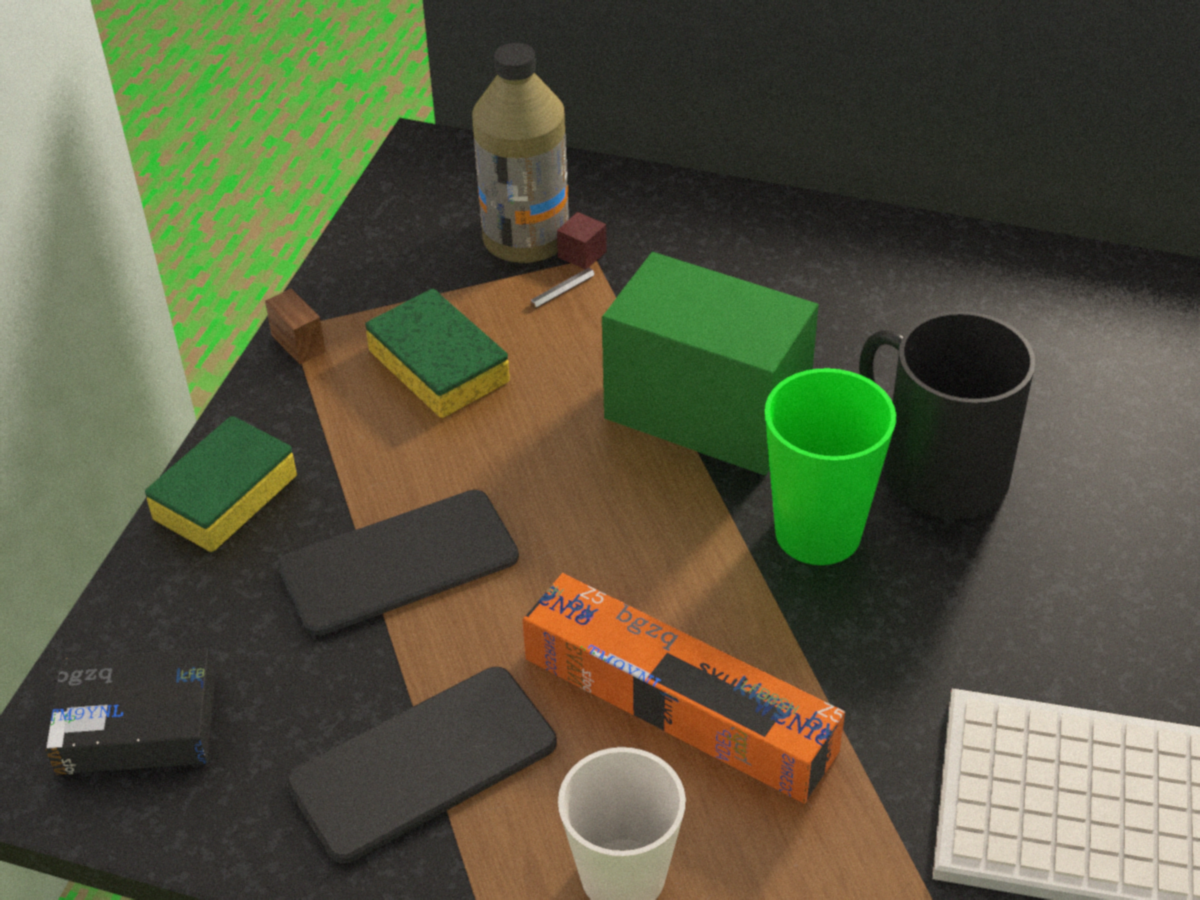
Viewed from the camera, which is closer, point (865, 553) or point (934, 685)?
point (934, 685)

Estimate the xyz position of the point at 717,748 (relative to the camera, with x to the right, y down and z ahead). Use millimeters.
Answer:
(71, 180, 1086)

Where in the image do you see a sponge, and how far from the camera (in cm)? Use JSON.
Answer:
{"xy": [437, 352], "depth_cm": 131.2}

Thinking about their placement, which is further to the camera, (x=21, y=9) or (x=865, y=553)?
(x=21, y=9)

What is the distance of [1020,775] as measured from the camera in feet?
3.486

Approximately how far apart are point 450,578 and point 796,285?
39.3 cm

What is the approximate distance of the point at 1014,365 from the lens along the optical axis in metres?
1.209

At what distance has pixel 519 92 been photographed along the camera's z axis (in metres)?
1.335

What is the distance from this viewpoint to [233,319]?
2.533 metres

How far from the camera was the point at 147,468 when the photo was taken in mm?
1888

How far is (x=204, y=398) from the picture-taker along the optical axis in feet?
7.947

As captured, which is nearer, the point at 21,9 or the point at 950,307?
the point at 950,307

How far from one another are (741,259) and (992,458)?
1.040 feet

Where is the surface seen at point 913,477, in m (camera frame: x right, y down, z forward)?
(0.212, 0.019, 1.216)

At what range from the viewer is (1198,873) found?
39.95 inches

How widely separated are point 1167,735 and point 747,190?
1.972 feet

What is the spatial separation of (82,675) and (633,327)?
0.423 m

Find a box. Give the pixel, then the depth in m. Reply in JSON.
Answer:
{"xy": [702, 357], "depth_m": 1.209}

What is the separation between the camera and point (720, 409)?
1.234 meters
